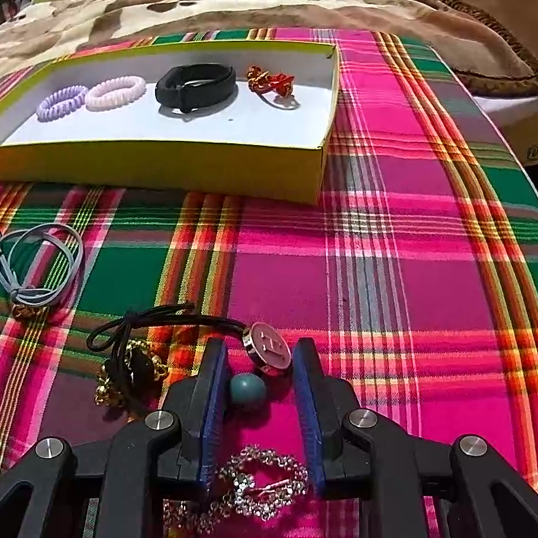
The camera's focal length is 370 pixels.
[request] Rotating the image by a half turn, which half holds the yellow-green box at pixel [142, 167], left or right?
[reply] Right
[request] If an object sitting exactly at the photo's centre swapped places with the yellow-green box at pixel [142, 167], which way would that object move, right or left?
[reply] Left
